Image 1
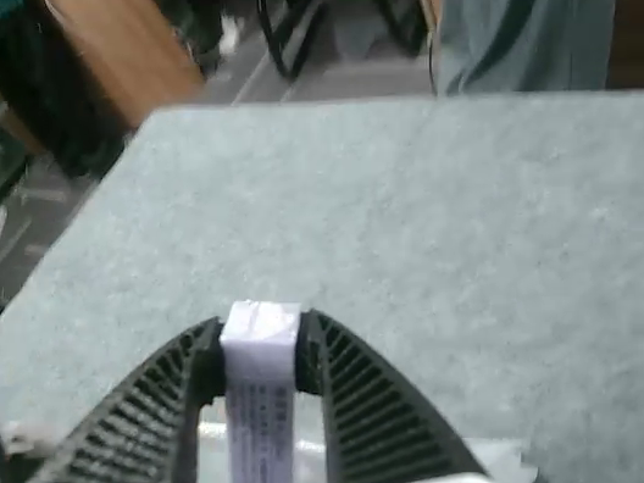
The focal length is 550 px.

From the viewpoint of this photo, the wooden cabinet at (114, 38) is 171.3 cm away.
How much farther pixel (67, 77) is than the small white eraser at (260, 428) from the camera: 156.0 cm.
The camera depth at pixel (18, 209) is 196.1 cm.
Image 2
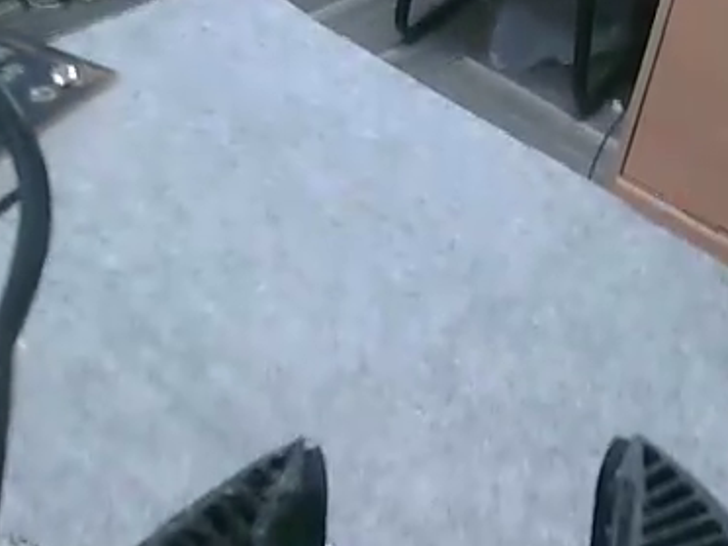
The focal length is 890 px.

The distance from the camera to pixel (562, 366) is 44.7 cm.
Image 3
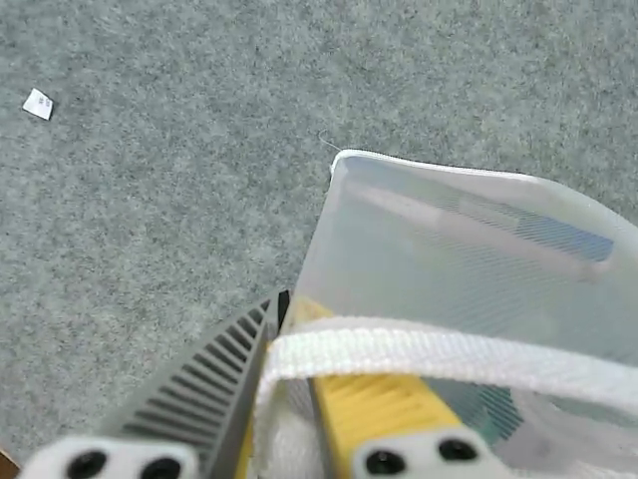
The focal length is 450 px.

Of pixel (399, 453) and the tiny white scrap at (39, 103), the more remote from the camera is the tiny white scrap at (39, 103).
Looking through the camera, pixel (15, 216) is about 24.9 cm away.
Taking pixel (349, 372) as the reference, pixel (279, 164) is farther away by 19.5 cm.
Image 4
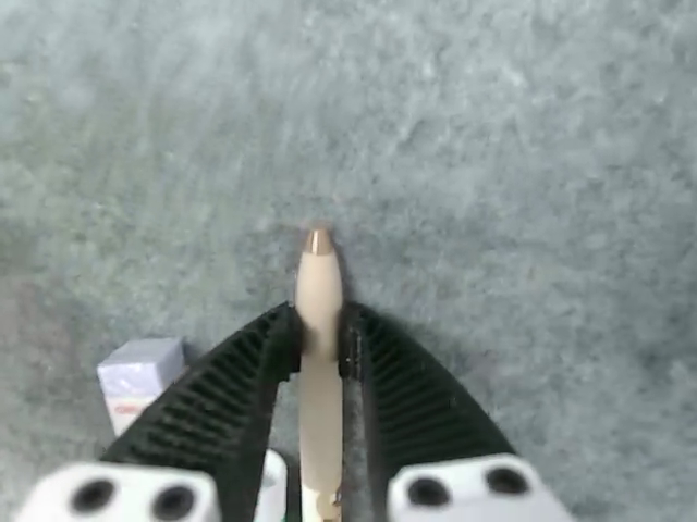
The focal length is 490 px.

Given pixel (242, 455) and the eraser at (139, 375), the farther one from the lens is the eraser at (139, 375).
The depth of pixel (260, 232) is 11.7 cm.
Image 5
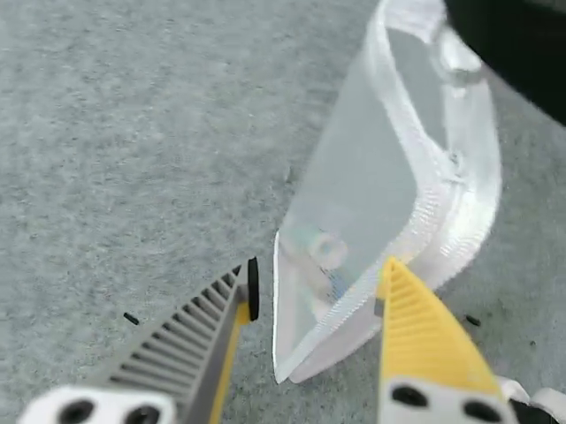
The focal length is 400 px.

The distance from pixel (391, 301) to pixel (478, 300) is 31.9 cm.
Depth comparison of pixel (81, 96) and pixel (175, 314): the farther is pixel (81, 96).
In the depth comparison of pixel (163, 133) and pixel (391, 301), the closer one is pixel (391, 301).
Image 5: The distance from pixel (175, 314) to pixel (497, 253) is 38.2 cm.
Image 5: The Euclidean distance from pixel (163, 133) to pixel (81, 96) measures 7.1 cm.
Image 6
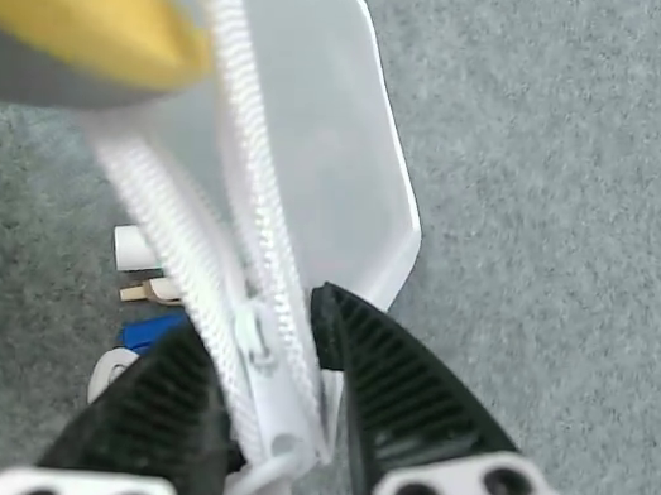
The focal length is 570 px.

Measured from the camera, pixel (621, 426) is 35.1 cm away.
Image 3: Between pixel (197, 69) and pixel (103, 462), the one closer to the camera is pixel (103, 462).
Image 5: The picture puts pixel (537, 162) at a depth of 43.2 cm.
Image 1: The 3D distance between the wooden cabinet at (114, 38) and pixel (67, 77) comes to 18.8 cm.
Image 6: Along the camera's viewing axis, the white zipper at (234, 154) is 10.0 cm out.
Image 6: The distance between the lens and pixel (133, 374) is 9.8 cm.
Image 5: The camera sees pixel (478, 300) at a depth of 37.9 cm.
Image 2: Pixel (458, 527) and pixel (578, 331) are 13.3 cm apart.
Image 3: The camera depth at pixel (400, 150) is 26.3 cm.
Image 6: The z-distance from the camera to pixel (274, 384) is 11.2 cm.
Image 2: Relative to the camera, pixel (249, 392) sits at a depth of 43.2 cm.
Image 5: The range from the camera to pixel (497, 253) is 39.6 cm.
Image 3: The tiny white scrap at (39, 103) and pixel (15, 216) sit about 6.3 cm from each other.
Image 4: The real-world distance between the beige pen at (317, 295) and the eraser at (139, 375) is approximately 4.6 cm.
